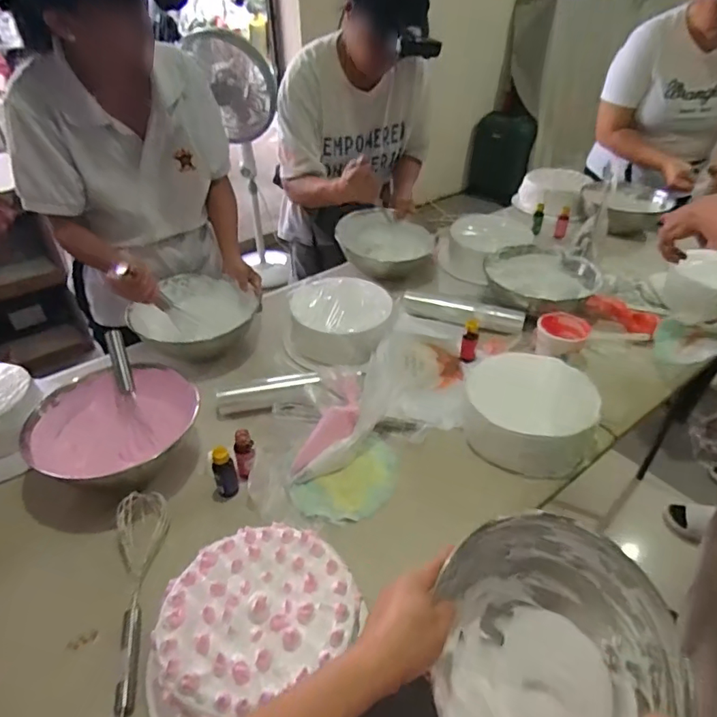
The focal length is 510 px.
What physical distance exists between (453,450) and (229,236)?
26.41 inches

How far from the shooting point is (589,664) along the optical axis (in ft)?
1.653

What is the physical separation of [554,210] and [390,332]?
31.15 inches

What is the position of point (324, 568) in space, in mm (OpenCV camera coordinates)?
(-37, 232, 567)

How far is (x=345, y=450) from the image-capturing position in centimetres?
77.1

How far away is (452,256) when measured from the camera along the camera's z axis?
49.90 inches

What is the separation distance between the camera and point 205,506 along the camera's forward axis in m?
0.736

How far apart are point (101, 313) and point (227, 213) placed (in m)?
0.342

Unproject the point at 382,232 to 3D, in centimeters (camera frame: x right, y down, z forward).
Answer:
(5.6, -30.1, 122.6)

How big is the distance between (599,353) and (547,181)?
2.405 ft

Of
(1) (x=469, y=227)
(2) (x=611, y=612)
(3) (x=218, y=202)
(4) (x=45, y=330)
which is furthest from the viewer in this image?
(4) (x=45, y=330)

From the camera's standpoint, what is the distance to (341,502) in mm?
725

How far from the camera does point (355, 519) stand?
70.7 centimetres

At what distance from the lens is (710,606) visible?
818 millimetres

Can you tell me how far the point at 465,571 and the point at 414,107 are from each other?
1.156 metres

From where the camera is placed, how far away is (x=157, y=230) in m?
1.020

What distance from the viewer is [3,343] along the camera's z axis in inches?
79.61

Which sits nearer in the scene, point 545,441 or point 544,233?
point 545,441

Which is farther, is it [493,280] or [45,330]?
[45,330]

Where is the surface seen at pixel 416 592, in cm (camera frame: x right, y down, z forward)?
(4.6, 18.7, 40.9)

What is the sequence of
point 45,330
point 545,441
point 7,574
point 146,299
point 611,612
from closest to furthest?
point 611,612 → point 7,574 → point 545,441 → point 146,299 → point 45,330

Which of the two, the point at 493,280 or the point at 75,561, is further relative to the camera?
the point at 493,280

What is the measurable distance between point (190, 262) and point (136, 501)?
51.6cm
